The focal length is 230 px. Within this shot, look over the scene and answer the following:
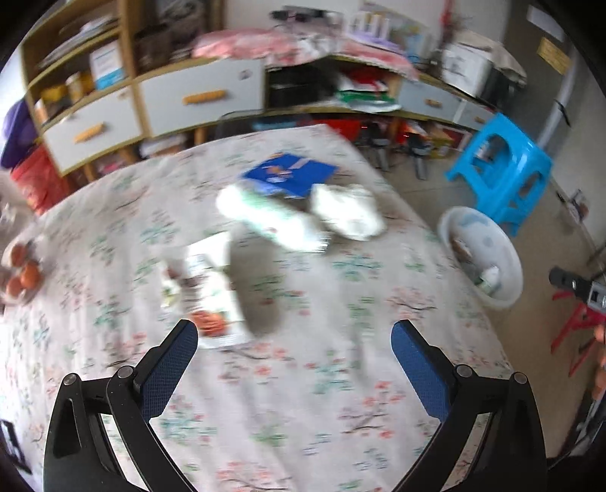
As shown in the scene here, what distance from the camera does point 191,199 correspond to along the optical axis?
25.9 centimetres

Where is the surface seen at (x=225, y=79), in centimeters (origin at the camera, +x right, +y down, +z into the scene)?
(-20.4, -50.9, 51.0)

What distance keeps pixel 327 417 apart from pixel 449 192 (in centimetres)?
106.7

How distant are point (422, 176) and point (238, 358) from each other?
1.002m

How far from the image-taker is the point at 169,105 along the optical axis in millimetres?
507

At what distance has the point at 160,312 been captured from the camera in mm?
185

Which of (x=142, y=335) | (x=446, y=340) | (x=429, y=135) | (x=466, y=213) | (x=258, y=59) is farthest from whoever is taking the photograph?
(x=429, y=135)

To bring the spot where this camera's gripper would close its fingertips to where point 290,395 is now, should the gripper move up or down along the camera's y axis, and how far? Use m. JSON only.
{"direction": "down", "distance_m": 0.077}

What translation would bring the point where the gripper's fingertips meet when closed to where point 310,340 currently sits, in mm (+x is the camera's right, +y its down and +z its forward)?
(12, 37, 57)

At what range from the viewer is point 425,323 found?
0.201 meters

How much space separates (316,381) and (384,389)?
6.2 cm

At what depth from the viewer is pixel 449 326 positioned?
200 millimetres

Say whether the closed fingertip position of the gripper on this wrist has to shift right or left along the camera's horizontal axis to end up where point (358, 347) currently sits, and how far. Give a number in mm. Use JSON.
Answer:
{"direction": "right", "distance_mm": 54}

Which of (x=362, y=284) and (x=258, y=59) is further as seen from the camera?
(x=258, y=59)

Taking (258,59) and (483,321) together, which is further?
(258,59)

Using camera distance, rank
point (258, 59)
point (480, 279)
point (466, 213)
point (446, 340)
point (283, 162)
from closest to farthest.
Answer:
point (446, 340) → point (283, 162) → point (466, 213) → point (480, 279) → point (258, 59)

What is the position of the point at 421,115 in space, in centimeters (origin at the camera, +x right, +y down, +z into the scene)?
(59.7, -66.1, 84.1)

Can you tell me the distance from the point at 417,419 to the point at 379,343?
8.5 centimetres

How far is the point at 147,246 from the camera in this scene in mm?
218

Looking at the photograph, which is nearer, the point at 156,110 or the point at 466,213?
the point at 466,213

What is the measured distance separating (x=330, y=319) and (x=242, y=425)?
0.391 feet

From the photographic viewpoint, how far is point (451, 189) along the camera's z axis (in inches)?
34.54

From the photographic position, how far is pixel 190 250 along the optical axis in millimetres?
220

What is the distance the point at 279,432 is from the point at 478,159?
4.547 ft

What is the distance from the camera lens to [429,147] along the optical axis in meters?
0.897

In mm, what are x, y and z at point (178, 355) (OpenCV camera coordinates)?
(-49, 42, 82)

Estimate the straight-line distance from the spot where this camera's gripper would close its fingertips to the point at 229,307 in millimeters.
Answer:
76
